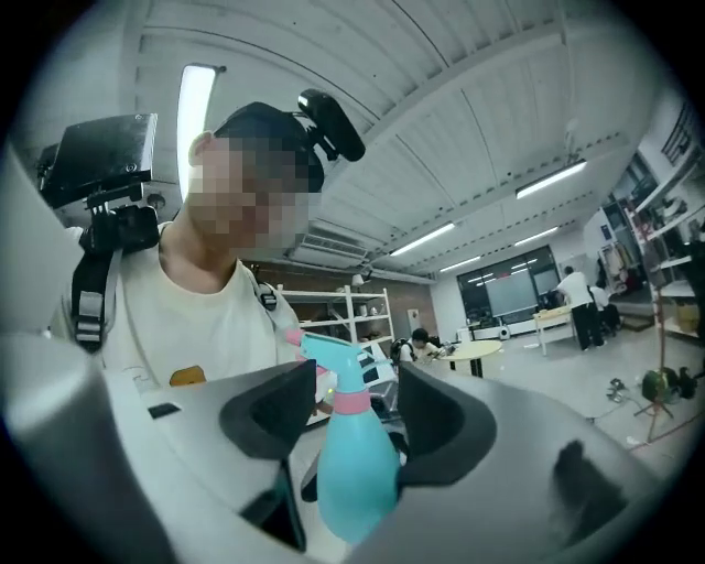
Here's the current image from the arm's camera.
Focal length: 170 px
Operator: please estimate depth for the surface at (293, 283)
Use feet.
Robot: 10.4 ft
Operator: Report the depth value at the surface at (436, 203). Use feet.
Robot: 8.2 ft
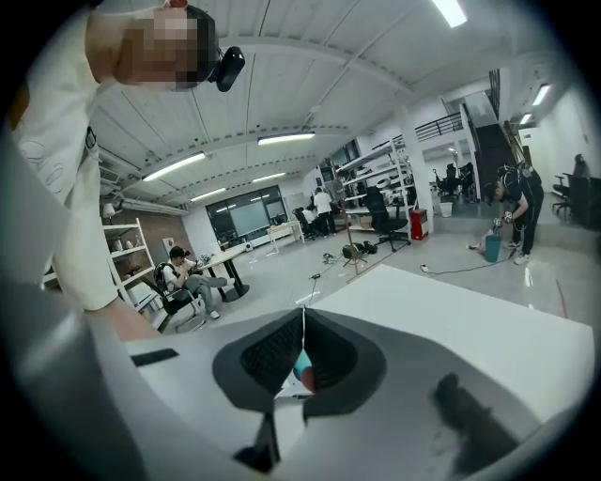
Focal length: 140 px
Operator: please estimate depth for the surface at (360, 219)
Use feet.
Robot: 12.4 ft
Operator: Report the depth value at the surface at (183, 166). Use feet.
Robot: 8.8 ft
